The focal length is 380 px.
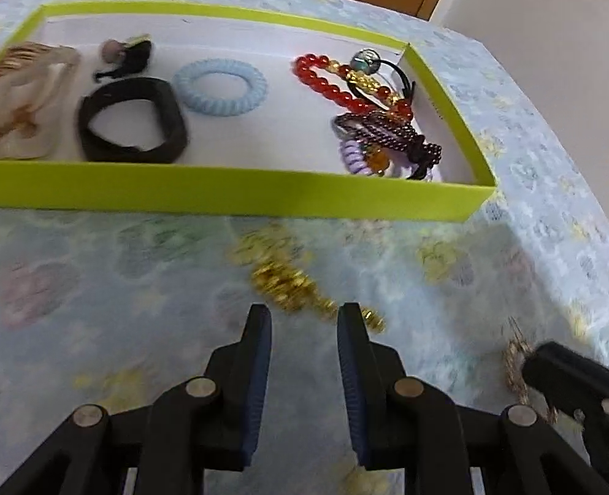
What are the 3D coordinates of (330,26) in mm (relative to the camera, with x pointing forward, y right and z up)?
(236, 19, 157)

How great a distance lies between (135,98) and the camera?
0.597 ft

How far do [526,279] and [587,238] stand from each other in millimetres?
110

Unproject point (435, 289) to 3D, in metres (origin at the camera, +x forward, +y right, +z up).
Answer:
(0.176, 0.063, -0.021)

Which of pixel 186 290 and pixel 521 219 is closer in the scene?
pixel 186 290

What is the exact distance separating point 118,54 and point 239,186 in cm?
13.8

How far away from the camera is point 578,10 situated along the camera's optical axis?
762 millimetres

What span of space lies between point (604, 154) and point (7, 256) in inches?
52.63

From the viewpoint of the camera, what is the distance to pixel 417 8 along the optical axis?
113.9 cm

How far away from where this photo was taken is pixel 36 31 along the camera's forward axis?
0.562 feet

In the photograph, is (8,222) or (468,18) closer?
(8,222)

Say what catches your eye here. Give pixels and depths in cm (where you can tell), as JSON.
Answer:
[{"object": "gold chain", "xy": [292, 286]}, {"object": "light blue coil tie", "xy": [219, 87]}, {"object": "black band", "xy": [133, 120]}, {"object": "lime green tray", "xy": [210, 195], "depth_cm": 15.0}]

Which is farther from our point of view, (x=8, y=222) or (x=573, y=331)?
(x=573, y=331)

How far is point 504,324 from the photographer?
17.5 centimetres

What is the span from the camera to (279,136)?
0.199 m

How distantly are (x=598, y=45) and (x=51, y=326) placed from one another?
1338 mm

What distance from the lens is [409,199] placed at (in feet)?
0.571

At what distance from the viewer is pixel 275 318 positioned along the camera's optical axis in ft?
0.480
